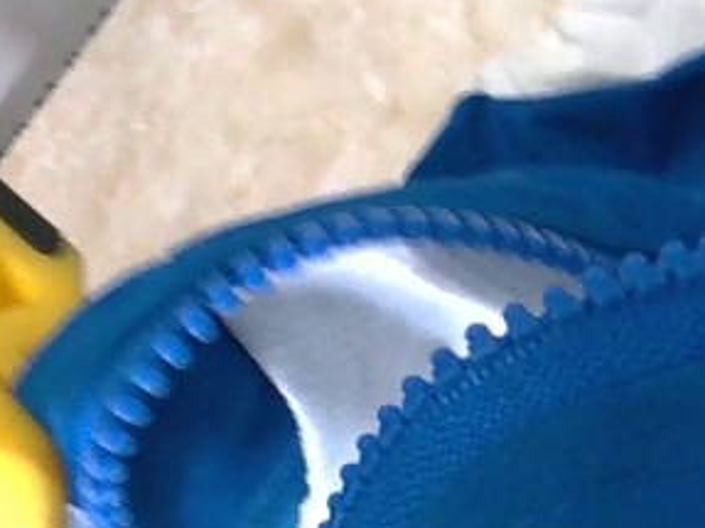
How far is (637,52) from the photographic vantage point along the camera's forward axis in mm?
243

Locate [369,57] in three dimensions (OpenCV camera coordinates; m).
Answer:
(0.006, -0.079, 0.382)

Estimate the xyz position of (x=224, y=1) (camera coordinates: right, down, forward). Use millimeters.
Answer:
(-61, -125, 472)

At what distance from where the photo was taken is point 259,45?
1.430ft

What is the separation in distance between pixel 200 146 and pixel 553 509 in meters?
0.38

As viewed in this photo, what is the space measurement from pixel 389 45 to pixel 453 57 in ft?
0.12

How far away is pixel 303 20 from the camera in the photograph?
422 mm

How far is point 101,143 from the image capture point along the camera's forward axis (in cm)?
49.6

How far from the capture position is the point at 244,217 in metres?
0.40

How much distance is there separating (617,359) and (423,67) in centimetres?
29.1

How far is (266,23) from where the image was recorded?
44.0cm

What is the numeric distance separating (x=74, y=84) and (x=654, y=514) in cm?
51.9

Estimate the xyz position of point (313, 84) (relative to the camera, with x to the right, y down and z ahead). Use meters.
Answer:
(-0.016, -0.072, 0.399)

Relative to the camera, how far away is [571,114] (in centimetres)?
25.6

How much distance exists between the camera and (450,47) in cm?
35.5

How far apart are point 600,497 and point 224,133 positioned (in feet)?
1.22

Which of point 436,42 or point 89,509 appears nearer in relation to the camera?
point 89,509

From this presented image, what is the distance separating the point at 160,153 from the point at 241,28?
0.225ft

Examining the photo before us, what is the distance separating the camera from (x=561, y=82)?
257mm
